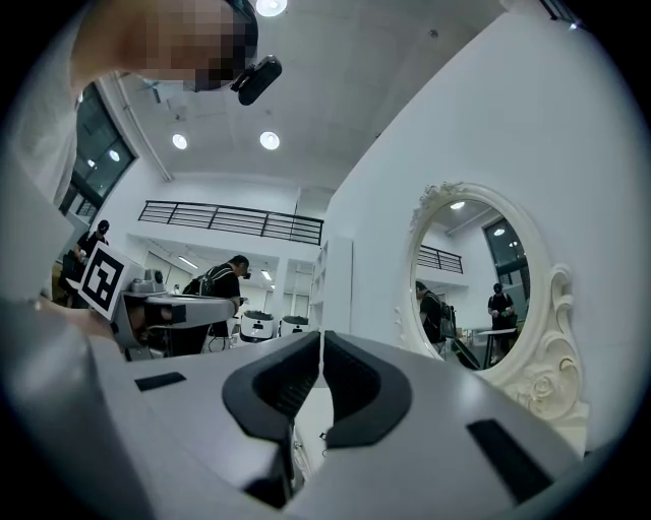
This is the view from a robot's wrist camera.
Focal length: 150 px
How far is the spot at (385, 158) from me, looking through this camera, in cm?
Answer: 104.0 centimetres.
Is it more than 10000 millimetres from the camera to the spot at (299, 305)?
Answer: No.
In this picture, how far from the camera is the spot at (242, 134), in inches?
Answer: 130.2 inches.
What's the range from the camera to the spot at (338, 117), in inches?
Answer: 120.6 inches.
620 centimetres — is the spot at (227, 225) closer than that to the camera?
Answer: Yes.
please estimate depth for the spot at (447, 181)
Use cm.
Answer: 43.2 centimetres.
